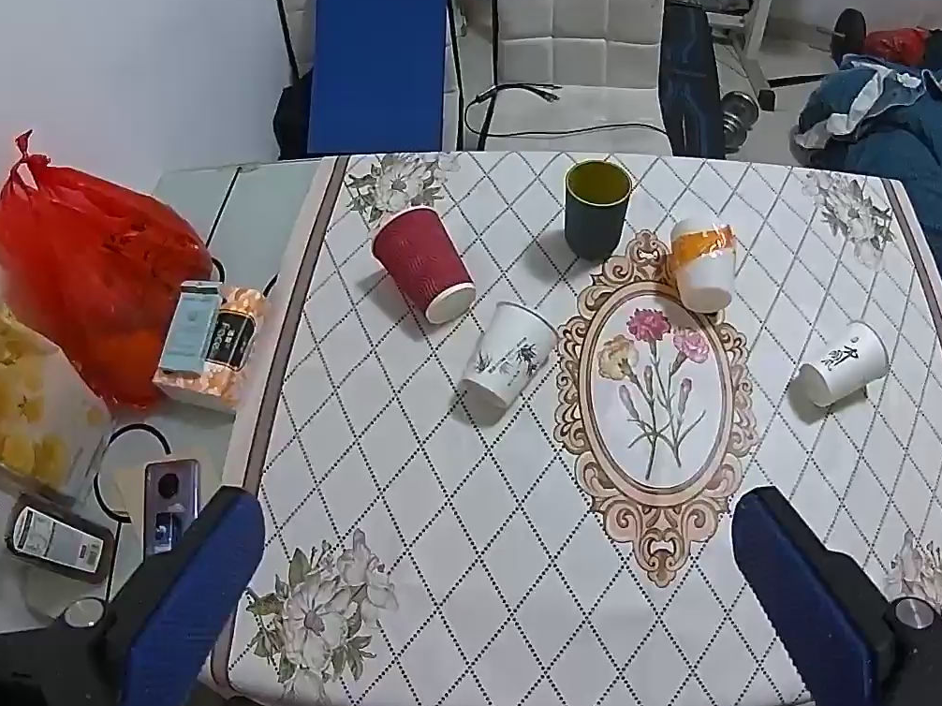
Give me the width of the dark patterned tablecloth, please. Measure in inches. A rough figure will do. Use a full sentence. There isn't a dark patterned tablecloth in this view.
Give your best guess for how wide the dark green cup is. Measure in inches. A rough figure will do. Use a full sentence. The width across the dark green cup works out to 3 inches.
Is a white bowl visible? no
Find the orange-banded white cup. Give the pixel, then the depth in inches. (704, 263), 23 inches
